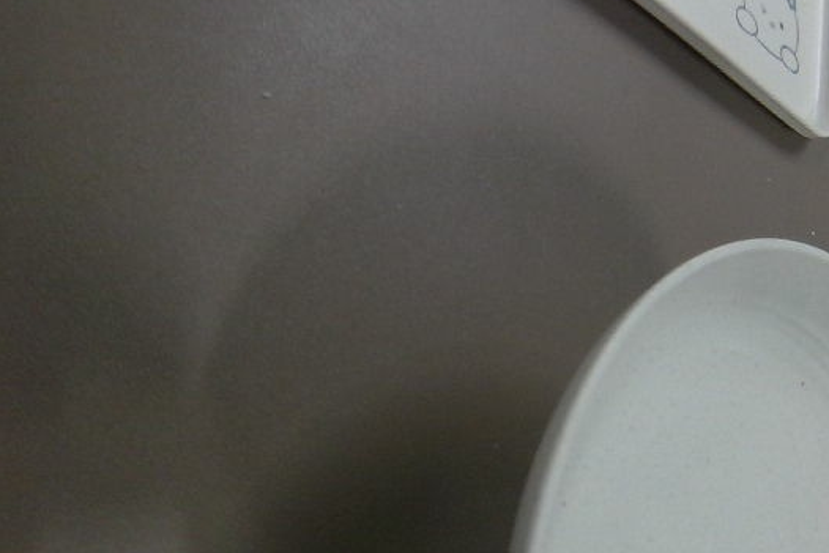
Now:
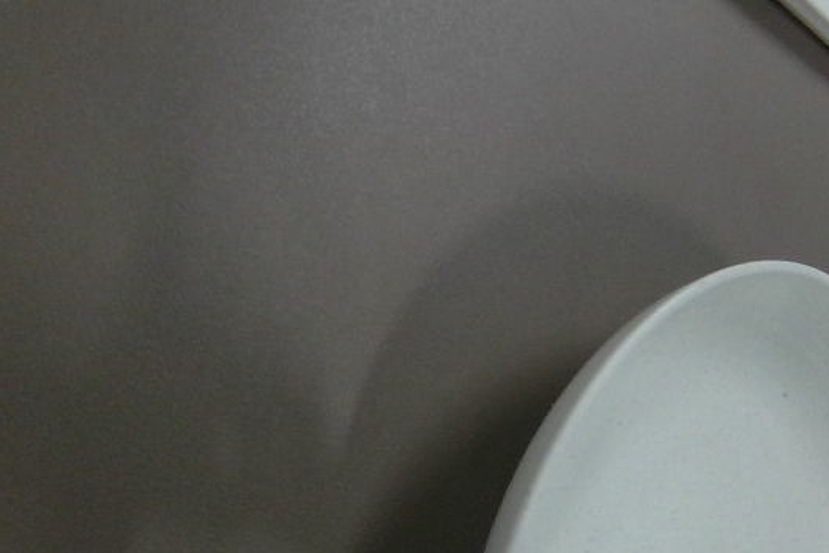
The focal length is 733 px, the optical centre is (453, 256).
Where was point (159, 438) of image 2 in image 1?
[154, 510]
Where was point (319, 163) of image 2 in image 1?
[290, 249]
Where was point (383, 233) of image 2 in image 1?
[348, 308]
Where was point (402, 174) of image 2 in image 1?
[364, 252]
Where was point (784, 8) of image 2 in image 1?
[709, 64]
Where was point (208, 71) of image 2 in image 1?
[190, 175]
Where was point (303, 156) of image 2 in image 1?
[275, 245]
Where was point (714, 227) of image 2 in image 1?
[644, 274]
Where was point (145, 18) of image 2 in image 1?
[132, 131]
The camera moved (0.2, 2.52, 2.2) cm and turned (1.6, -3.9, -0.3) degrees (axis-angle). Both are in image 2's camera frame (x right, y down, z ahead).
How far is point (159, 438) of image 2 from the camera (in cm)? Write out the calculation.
In image 1: (154, 510)
Lens distortion: small
Without the rotation = (154, 510) rotated by (-1.6, 3.9, 0.3) degrees = (207, 525)
Parallax in y = 525 - 438 = 87 px
Pixels from centre = 525 - 256 = 269 px
Depth = (focal length * move down - pixels from centre * move ahead) / parallax = (733 * 2.52 - 269 * 2.2) / 87 = (1847.16 - 591.8) / 87 = 1255.36 / 87 = 14.4 cm
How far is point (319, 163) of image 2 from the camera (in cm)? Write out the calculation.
In image 1: (290, 249)
Lens distortion: small
Without the rotation = (290, 249) rotated by (-1.6, 3.9, 0.3) degrees = (342, 269)
Parallax in y = 269 - 163 = 106 px
Pixels from centre = 269 - 256 = 13 px
Depth = (focal length * move down - pixels from centre * move ahead) / parallax = (733 * 2.52 - 13 * 2.2) / 106 = (1847.16 - 28.6) / 106 = 1818.56 / 106 = 17.2 cm
